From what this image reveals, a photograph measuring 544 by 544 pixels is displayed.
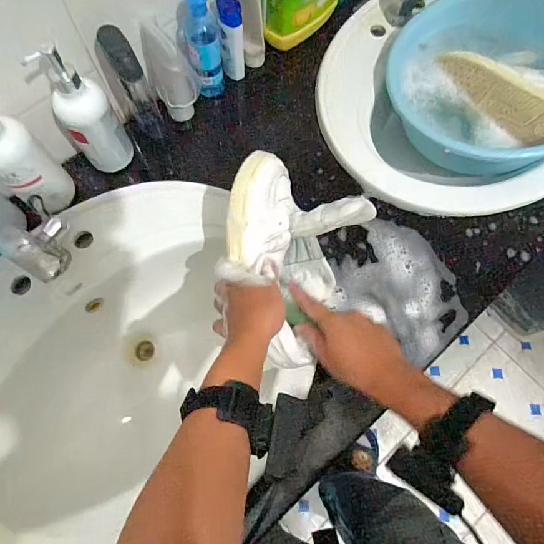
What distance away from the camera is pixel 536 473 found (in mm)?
308

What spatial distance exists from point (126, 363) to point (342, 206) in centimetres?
43.9

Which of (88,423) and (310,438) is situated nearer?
(310,438)

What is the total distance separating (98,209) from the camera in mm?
539

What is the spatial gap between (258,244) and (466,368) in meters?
1.09

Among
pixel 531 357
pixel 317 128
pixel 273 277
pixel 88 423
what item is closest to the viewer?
pixel 273 277

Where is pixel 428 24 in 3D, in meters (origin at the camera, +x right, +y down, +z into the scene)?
(0.267, -0.421, 0.653)

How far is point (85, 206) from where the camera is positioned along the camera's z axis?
0.54 meters

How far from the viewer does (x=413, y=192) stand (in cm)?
61.2

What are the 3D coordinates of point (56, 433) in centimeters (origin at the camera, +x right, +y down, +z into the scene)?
(-30.2, 22.5, 53.9)

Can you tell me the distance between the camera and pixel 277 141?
638mm

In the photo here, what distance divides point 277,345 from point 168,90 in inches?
15.69

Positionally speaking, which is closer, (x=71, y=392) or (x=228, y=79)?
(x=71, y=392)

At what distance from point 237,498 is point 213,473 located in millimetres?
34

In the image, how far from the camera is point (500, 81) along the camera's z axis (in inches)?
23.21

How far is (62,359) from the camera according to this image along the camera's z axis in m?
0.57

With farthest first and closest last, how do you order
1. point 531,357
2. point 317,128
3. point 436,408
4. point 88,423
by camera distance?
point 531,357 > point 317,128 > point 88,423 > point 436,408

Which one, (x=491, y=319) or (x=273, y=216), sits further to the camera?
(x=491, y=319)

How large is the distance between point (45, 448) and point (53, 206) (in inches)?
12.98

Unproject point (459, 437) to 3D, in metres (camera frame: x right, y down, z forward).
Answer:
(0.162, 0.143, 0.340)

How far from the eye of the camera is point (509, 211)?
1.950ft

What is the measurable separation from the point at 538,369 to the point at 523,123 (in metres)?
1.00

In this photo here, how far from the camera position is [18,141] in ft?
1.47
